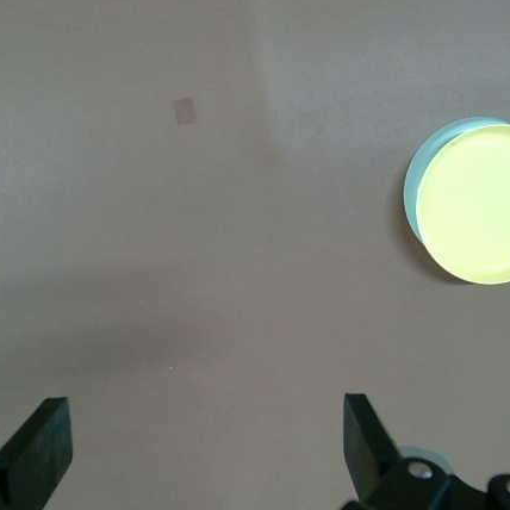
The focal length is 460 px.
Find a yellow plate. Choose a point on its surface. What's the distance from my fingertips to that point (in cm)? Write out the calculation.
Where the fingertips would meet: at (209, 403), depth ≈ 16.4 cm
Yellow plate: at (495, 194), depth ≈ 55.5 cm
Forward = object depth - fingertip depth = 55.5 - 16.4 = 39.1 cm
Right of the fingertips ≈ 32.1 cm
Down from the fingertips ≈ -10.4 cm
Straight-line distance = sqrt(forward^2 + right^2 + down^2) = sqrt(39.1^2 + 32.1^2 + (-10.4)^2) = 51.6 cm
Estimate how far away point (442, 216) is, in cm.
55.6
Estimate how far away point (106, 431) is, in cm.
59.3
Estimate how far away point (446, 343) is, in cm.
58.4
